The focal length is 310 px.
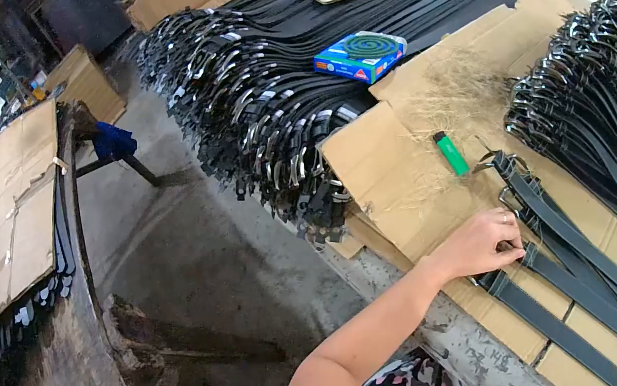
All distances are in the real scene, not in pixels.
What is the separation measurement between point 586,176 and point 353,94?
1.422 feet

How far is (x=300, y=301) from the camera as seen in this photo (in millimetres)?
1252

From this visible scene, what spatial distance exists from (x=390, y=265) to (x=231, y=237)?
1.19 metres

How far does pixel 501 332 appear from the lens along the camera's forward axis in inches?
12.93

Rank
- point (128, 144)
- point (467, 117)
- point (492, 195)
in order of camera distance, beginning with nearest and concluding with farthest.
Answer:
1. point (492, 195)
2. point (467, 117)
3. point (128, 144)

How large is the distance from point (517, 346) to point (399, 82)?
0.46 metres

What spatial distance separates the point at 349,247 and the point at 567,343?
1.189 feet

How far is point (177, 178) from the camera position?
186.1 cm

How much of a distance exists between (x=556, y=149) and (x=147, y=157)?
227.7 cm

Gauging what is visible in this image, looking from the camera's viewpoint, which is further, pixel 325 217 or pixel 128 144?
pixel 128 144

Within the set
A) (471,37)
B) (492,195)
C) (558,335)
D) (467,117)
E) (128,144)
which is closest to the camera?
(558,335)

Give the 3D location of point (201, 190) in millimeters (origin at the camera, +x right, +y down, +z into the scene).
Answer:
(-624, -17, 1728)

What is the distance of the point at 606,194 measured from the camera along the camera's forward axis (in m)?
0.35

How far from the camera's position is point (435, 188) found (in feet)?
1.44

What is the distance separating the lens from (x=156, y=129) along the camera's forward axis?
230.6 cm

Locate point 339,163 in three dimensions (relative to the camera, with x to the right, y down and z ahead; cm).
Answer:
(4.1, -4.1, 42.5)

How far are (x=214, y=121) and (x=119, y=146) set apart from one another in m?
1.25

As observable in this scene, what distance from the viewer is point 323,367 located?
33.8 cm

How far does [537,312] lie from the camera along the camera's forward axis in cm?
32.0

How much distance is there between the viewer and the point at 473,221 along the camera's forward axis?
36.1 centimetres

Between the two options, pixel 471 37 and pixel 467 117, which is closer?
pixel 467 117

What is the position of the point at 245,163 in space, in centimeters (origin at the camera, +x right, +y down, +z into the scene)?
(-10.4, -4.8, 50.0)

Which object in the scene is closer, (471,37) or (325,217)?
(325,217)
